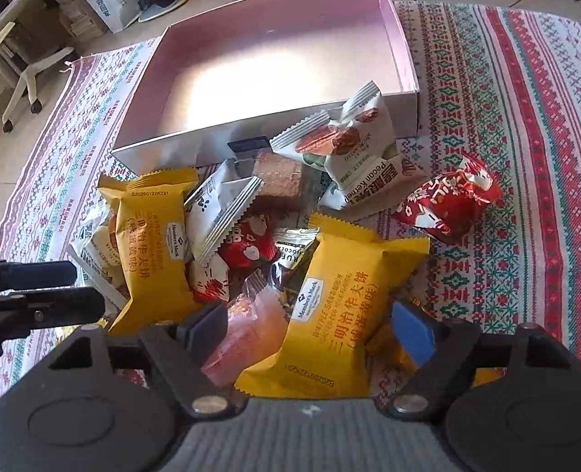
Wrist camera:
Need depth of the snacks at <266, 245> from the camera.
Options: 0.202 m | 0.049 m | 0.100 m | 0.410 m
0.202 m
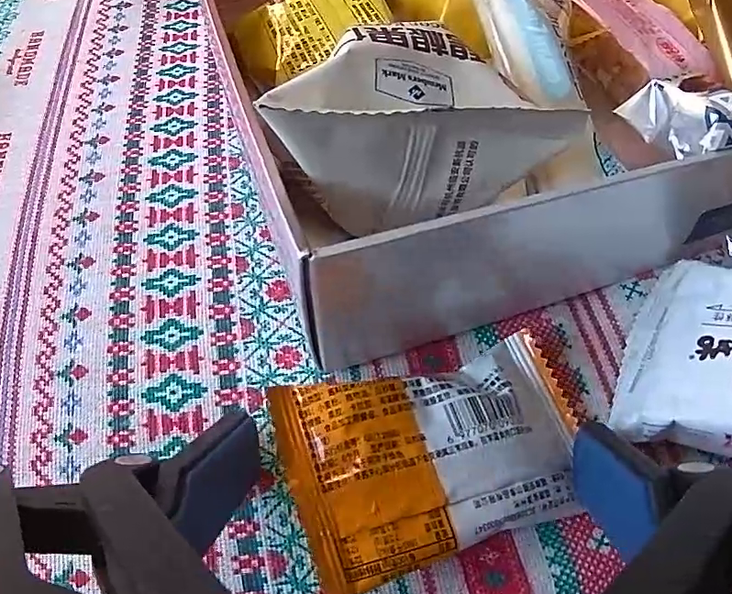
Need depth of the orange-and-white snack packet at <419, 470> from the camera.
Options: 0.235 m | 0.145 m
0.145 m
